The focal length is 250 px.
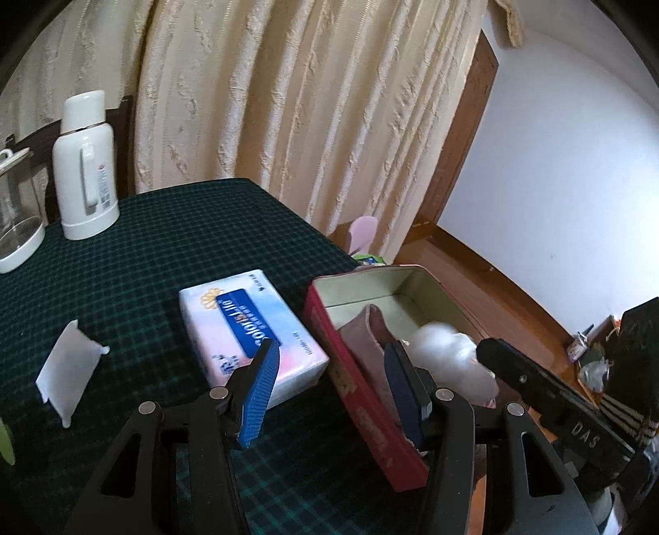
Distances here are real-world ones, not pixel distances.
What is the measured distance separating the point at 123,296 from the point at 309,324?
0.230 m

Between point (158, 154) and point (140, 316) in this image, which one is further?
point (158, 154)

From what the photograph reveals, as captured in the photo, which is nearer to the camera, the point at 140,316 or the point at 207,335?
the point at 207,335

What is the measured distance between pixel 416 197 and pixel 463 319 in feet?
4.109

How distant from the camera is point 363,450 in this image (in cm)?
18.7

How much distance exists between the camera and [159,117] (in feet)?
1.363

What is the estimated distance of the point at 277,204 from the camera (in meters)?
0.507

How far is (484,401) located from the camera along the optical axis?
0.467 ft

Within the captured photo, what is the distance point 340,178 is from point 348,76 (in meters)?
0.429

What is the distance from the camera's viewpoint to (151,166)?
1.533 feet

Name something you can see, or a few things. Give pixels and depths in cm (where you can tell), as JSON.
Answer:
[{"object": "plain white wall", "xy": [569, 157]}, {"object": "dark green checked tablecloth", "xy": [136, 264], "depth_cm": 27.4}]

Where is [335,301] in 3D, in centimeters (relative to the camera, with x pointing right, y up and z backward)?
(0.6, -2.6, -30.6)

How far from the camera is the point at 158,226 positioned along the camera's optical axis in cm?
34.9

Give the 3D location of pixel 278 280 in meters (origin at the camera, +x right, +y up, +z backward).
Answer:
(-0.069, -0.001, -0.331)

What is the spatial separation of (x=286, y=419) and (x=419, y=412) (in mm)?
161

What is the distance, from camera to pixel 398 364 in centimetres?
9.5

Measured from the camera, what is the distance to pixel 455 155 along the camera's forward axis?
1808 millimetres

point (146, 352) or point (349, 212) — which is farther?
point (349, 212)
